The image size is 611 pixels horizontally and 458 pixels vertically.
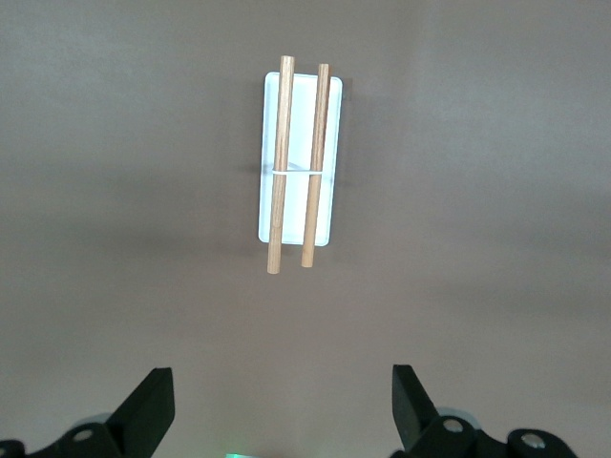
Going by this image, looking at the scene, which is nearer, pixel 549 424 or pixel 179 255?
pixel 179 255

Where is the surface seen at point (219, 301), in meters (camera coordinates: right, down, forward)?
(-0.141, 0.107, 0.583)

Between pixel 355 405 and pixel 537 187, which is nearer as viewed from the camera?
pixel 537 187

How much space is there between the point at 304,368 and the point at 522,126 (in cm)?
50.0

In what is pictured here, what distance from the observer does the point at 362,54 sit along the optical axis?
49.9cm

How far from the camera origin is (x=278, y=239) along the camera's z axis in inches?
16.97

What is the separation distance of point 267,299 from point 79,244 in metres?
0.30

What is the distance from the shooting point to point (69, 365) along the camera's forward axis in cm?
60.5

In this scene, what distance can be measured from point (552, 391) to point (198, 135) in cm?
72.0

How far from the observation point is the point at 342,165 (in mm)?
535

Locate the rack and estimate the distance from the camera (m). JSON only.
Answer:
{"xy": [301, 157], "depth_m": 0.486}

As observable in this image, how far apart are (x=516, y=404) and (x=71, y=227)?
787mm

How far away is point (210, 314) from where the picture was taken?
588 millimetres

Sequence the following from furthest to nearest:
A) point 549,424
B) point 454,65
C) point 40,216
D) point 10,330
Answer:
point 549,424 → point 10,330 → point 40,216 → point 454,65

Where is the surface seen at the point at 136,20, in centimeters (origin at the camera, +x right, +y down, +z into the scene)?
(-22.7, -28.1, 48.3)

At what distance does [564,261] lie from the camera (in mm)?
577

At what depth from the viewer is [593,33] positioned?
1.630ft

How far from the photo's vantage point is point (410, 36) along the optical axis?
19.45 inches
